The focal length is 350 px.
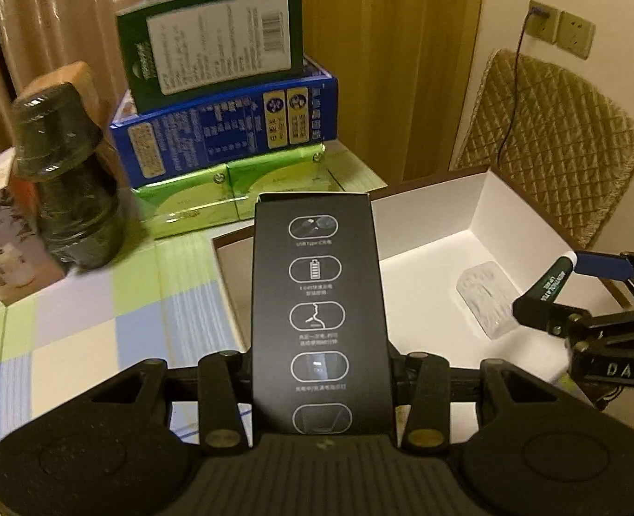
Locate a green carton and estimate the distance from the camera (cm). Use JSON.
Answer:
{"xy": [215, 47], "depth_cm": 30.8}

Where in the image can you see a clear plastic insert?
(487, 301)

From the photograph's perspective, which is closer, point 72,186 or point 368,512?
point 368,512

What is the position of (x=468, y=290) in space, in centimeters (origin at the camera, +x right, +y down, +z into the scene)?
(17.5, 3.8, 37.4)

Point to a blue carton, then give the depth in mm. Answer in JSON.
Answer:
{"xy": [224, 131], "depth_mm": 380}

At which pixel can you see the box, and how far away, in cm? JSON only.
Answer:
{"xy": [485, 220], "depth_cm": 42.2}

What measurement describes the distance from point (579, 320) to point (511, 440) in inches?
4.90

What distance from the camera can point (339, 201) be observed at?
0.124 metres

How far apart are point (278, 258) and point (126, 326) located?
0.342 meters

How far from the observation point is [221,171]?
16.22 inches

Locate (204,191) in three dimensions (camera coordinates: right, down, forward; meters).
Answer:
(-0.143, -0.084, 0.419)

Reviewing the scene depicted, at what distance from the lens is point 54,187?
0.320m

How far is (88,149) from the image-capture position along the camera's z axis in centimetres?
31.5

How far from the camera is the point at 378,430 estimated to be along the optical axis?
0.299 ft

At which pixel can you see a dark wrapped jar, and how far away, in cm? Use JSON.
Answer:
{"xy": [67, 182], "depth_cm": 32.8}

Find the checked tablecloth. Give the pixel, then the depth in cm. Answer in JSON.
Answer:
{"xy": [76, 331], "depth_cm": 35.8}

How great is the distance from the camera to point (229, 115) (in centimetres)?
36.7

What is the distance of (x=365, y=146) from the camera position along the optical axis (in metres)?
0.763

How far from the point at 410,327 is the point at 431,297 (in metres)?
0.051

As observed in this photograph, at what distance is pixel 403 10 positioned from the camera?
21.78 inches

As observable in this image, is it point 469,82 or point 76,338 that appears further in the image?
point 469,82

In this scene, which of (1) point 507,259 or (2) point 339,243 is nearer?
(2) point 339,243

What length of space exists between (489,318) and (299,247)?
306 millimetres
